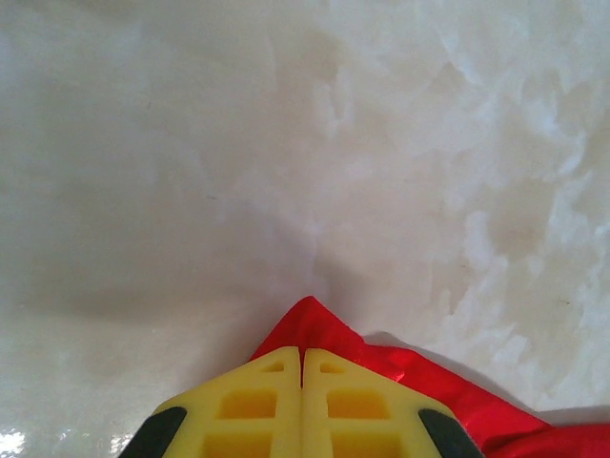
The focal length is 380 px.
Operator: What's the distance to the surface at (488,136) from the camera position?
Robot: 13.8 centimeters, roughly.
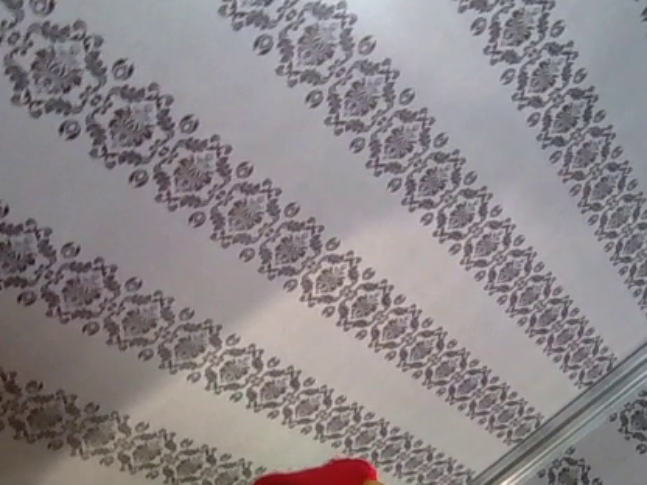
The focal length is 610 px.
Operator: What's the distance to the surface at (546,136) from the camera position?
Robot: 59.0 centimeters, roughly.
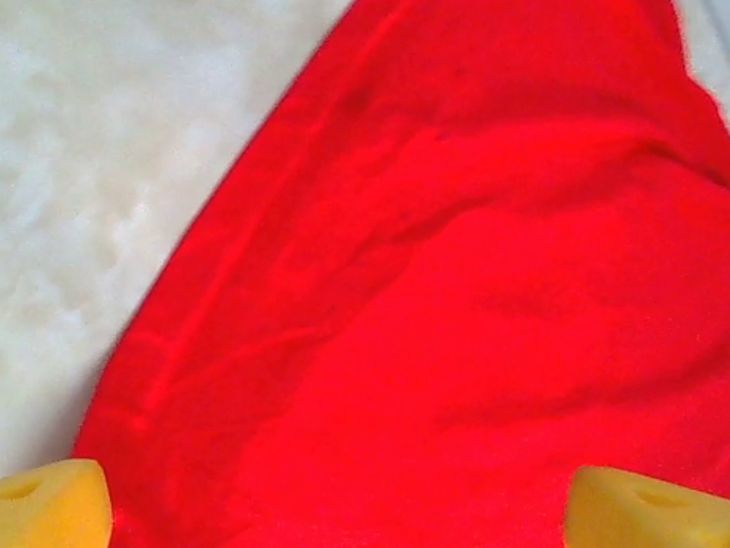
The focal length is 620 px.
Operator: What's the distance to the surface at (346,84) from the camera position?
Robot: 25.2 centimeters, roughly.
